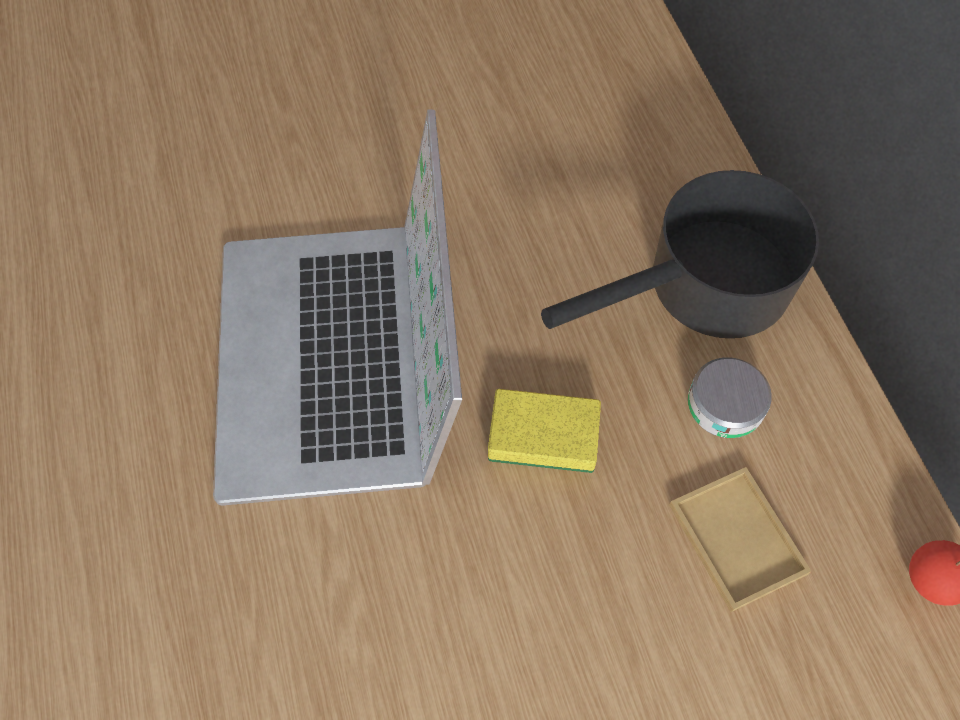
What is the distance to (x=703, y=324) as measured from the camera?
107.8 cm

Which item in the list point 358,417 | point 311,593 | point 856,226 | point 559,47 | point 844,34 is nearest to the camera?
point 311,593

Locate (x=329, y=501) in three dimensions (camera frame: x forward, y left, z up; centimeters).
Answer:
(100.6, 15.9, -15.0)

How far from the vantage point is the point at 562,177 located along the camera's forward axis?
1.204 m

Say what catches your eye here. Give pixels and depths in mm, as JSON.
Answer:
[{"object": "sponge", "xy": [544, 430], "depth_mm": 1009}, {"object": "can", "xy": [729, 397], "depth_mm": 1019}]

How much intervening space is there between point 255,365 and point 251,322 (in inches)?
2.24

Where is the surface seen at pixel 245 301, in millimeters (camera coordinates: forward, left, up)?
(1109, 273, 68)

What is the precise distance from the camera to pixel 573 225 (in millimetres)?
1169

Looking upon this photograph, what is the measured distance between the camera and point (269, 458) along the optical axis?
1.017 m

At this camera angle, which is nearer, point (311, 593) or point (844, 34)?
point (311, 593)

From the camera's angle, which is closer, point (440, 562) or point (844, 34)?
point (440, 562)

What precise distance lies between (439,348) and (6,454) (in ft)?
1.673

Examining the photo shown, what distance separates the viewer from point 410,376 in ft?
3.481

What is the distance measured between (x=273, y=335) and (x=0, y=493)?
0.332 meters

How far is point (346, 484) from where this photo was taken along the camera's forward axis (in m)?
1.002

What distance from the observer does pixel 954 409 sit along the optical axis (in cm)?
153.6

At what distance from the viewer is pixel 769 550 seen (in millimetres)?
974

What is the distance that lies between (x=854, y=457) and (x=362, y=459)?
52.8 cm
